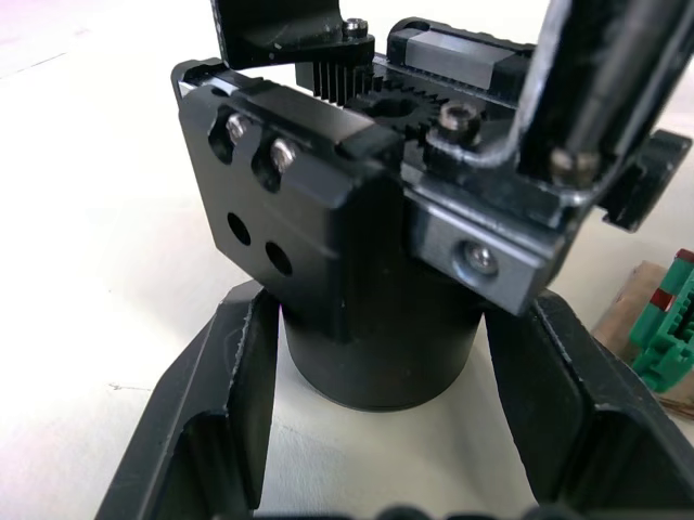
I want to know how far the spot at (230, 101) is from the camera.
Around 2.5 inches.
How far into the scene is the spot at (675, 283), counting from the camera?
Around 4.0 inches.
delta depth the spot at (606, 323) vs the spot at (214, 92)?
Around 1.8 inches.
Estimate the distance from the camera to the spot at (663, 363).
Around 3.5 inches.
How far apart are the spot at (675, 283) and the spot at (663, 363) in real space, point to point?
Around 0.9 inches.
